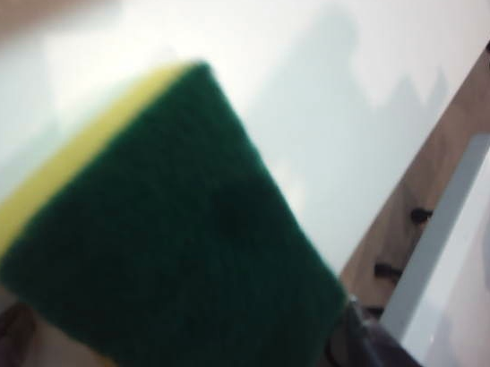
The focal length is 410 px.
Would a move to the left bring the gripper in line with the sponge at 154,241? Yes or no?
yes
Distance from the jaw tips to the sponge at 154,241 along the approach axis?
Around 2.5 centimetres forward.
